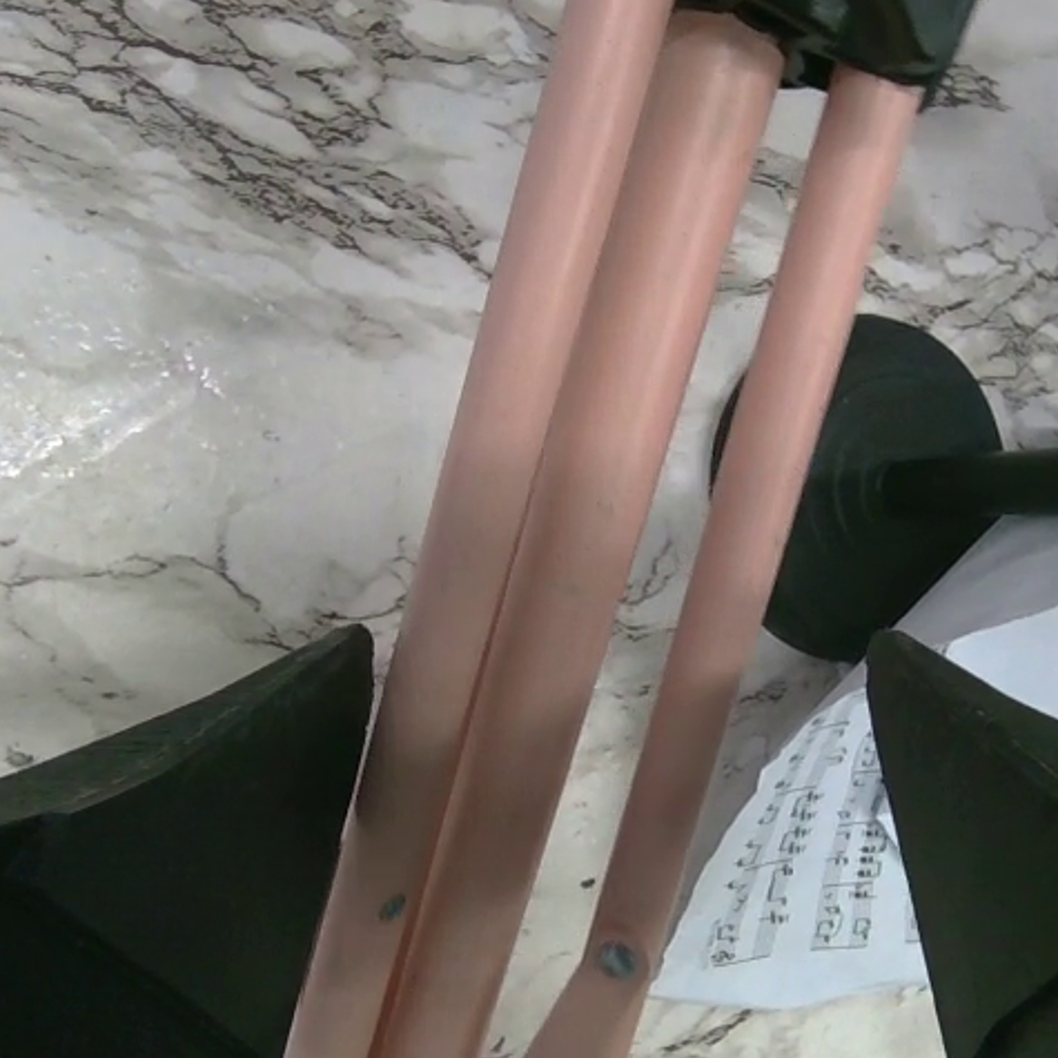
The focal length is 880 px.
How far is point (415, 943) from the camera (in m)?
0.132
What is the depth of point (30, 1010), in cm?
6.8
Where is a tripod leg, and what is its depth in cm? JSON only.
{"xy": [718, 76], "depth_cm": 11.4}
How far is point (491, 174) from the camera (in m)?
0.229
